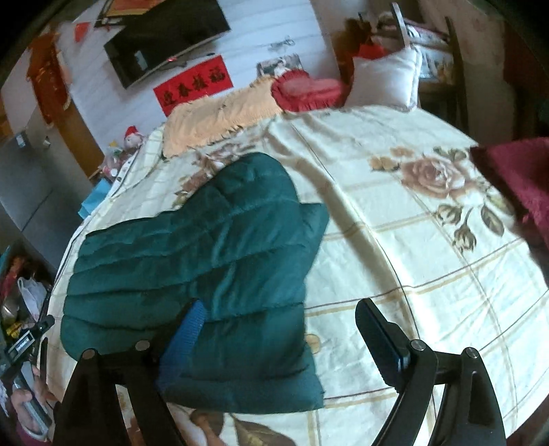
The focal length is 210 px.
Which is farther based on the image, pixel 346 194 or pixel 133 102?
pixel 133 102

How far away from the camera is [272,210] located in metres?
0.19

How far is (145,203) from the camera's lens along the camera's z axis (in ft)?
1.84

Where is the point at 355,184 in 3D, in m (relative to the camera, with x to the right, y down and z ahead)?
(0.134, -0.067, 0.331)

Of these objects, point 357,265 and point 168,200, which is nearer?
point 357,265

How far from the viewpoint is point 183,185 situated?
548mm

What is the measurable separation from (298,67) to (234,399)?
4.579 ft

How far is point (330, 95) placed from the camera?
82.2 centimetres

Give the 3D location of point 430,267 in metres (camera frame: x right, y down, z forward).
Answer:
(0.179, 0.046, 0.192)

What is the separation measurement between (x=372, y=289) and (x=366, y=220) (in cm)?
10.4

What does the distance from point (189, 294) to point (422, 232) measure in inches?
10.96

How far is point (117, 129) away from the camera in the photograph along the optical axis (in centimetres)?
113.4

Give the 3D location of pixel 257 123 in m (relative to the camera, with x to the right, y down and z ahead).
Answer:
(-0.082, -0.473, 0.931)

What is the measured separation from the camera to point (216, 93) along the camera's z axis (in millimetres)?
1124

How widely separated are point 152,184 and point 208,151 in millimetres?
242

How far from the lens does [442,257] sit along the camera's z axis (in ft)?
0.64

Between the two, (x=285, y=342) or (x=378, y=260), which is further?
(x=378, y=260)

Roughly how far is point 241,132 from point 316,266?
2.816 feet

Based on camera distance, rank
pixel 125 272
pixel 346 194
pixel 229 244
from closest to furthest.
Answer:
1. pixel 229 244
2. pixel 125 272
3. pixel 346 194

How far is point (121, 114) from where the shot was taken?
3.510 ft

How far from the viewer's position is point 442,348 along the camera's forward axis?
12.6 centimetres

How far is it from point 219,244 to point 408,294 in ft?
0.62

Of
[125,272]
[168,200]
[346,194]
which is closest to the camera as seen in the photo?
[125,272]
